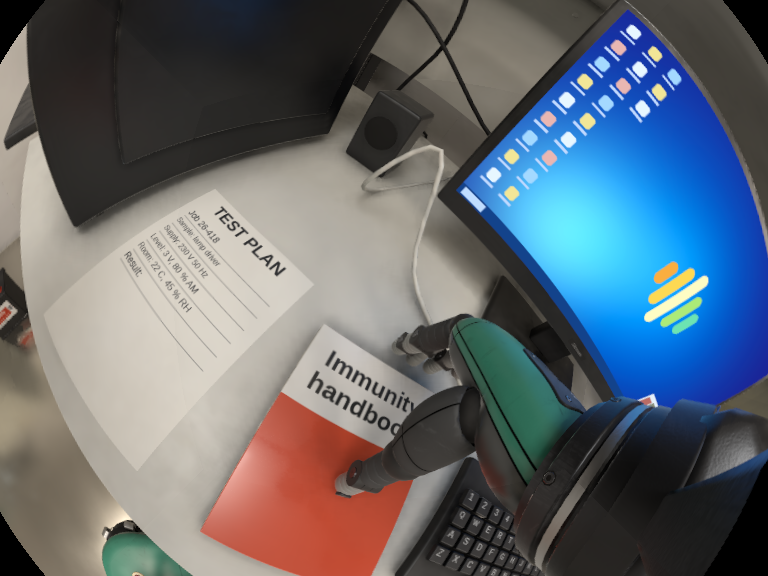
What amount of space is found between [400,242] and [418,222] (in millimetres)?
58

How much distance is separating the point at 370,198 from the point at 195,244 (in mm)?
215

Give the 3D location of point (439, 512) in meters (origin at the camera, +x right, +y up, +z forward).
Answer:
(0.046, -0.187, 0.165)

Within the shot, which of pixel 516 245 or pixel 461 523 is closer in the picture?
pixel 461 523

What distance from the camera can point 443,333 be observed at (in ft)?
0.483

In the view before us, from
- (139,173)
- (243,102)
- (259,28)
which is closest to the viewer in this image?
(259,28)

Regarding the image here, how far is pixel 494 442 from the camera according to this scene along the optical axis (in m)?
0.067

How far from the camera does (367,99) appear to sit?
52.6 centimetres

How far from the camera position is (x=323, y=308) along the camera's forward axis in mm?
223

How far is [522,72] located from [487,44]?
3.51 inches

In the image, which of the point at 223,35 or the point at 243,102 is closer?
the point at 223,35

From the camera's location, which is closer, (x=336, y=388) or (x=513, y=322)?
(x=336, y=388)

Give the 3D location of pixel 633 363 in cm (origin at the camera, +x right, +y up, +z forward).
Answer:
(30.3, -9.2, 21.6)

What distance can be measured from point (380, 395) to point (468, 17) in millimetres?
650

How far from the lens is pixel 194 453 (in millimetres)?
120

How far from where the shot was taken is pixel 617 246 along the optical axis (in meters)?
0.183

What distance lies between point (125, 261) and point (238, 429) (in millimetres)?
163

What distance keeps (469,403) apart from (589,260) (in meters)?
0.220

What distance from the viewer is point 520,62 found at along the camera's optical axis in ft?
1.075

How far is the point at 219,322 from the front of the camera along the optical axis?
0.172 metres

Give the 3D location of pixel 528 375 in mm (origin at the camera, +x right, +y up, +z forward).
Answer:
(50, -30, 80)

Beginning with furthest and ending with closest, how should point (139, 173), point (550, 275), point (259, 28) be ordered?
point (550, 275)
point (139, 173)
point (259, 28)

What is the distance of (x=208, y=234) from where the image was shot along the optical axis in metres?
0.198
